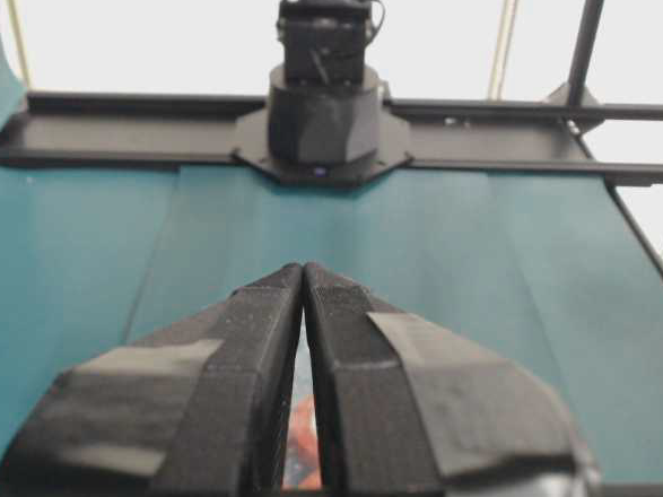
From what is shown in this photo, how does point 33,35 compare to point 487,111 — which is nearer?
point 487,111

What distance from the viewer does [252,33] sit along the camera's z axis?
1.546 metres

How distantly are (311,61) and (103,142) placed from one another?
276 millimetres

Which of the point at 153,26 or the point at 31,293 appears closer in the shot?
the point at 31,293

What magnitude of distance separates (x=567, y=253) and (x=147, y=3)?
117.2 centimetres

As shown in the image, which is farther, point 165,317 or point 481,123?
point 481,123

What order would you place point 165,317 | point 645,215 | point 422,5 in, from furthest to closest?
point 422,5
point 645,215
point 165,317

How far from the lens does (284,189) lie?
726mm

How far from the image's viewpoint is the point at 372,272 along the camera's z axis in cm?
60.0

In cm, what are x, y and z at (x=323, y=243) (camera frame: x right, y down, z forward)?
(-0.7, -0.5, 63.9)

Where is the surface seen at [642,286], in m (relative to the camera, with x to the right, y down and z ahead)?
(0.255, 0.031, 0.593)

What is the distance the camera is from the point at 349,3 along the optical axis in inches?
26.15

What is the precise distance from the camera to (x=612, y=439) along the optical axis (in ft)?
1.465

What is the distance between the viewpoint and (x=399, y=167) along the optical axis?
771 millimetres

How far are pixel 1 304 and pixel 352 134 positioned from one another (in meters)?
0.371

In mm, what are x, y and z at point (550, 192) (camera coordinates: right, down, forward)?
(223, -57, 734)

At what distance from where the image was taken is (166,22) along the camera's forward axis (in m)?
1.521

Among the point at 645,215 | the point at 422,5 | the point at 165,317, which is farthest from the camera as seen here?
the point at 422,5

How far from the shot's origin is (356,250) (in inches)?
24.81

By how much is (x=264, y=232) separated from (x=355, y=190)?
0.398ft

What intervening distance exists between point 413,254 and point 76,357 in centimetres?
28.8

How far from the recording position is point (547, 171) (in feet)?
2.532

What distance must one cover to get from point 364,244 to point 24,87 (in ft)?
1.768
